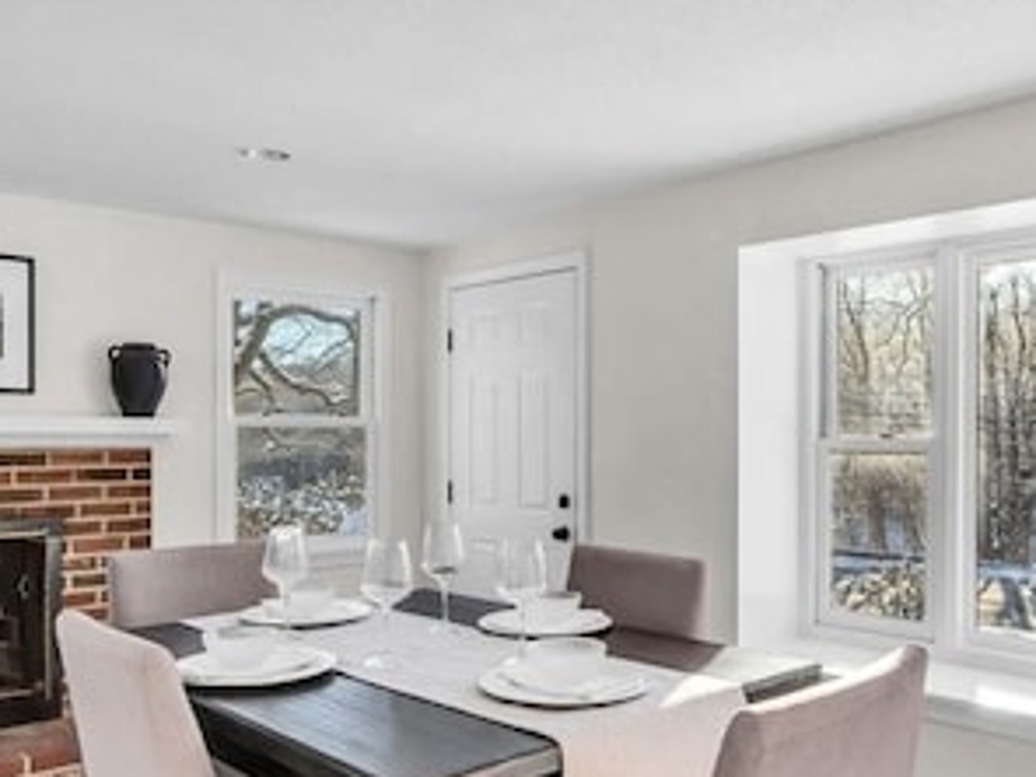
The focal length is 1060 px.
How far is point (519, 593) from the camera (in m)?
2.314
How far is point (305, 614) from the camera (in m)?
2.414
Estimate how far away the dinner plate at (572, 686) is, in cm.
179.3
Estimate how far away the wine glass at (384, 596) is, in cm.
227.9
